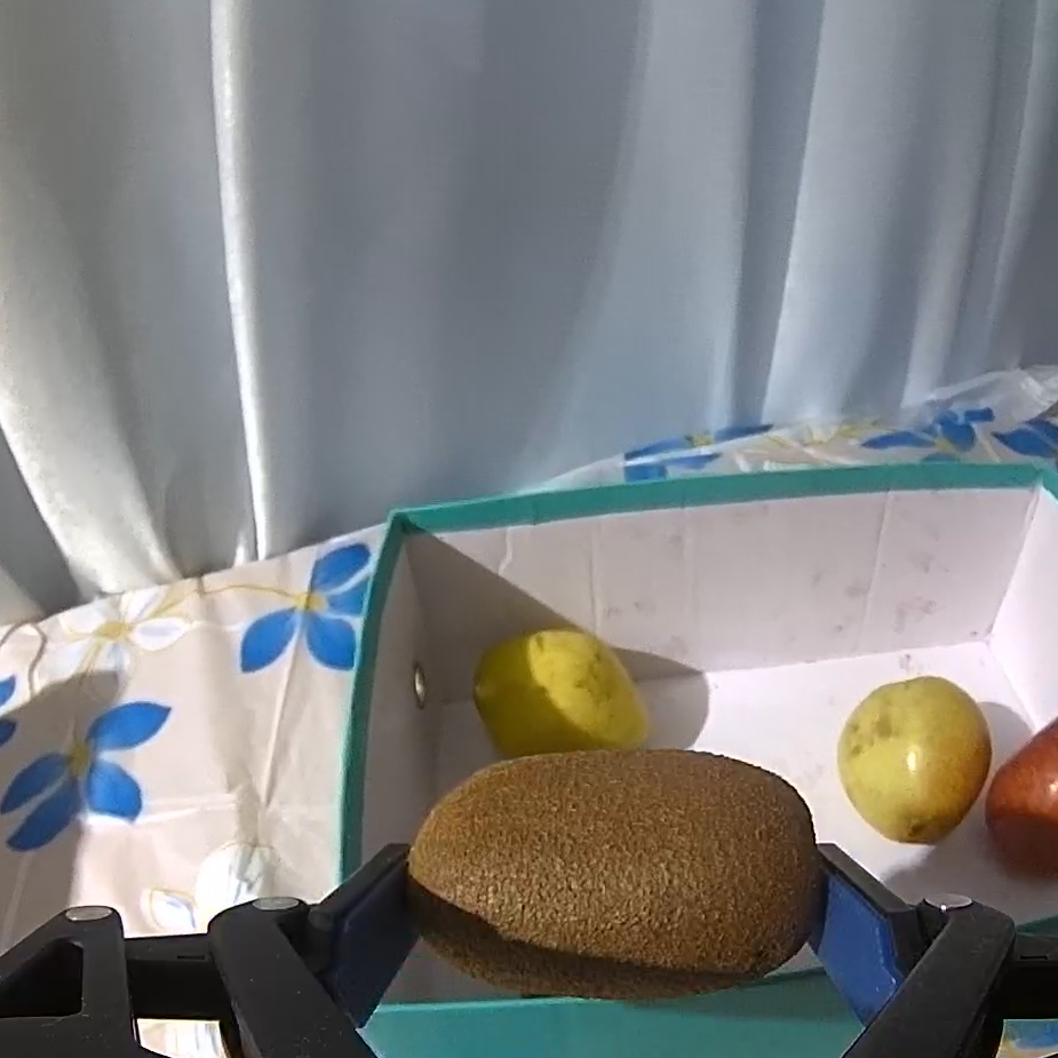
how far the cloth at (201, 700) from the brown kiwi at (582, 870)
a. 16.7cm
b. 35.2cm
b

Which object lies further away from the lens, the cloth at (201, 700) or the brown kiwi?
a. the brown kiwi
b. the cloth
b

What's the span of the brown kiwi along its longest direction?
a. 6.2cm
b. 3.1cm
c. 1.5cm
a

